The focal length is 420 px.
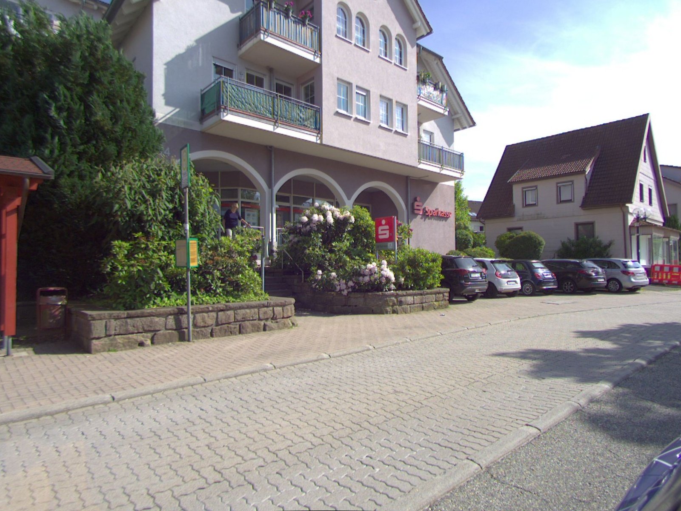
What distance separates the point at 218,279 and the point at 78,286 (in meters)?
3.21

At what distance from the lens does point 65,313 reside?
7619mm

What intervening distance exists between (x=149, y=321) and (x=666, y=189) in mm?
44319

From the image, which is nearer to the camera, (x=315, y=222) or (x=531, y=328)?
(x=531, y=328)

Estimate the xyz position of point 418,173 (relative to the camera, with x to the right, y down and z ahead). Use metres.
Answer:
(3.74, -3.82, 20.41)

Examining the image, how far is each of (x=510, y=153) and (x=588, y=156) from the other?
6881 mm

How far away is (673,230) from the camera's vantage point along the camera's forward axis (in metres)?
28.8

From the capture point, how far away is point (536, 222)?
29.6 meters

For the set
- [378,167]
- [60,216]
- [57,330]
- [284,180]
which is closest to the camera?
[57,330]

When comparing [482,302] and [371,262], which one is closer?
[371,262]

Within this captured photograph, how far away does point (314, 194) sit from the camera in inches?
774

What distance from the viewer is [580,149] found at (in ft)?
99.7

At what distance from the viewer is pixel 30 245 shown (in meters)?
8.43

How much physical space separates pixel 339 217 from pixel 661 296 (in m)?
14.7

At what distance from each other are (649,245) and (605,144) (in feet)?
23.1

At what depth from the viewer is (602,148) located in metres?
28.9

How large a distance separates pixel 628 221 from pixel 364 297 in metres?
22.3

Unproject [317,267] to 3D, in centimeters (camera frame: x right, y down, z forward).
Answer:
(-65, 31, 1178)

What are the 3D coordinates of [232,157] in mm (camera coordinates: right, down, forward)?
(-3718, -3230, 14331)

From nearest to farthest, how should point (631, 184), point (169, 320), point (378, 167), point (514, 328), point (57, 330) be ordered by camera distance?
point (169, 320)
point (57, 330)
point (514, 328)
point (378, 167)
point (631, 184)

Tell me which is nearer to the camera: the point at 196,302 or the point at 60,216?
the point at 196,302

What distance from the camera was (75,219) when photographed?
832 centimetres

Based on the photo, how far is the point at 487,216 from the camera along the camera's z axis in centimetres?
3267
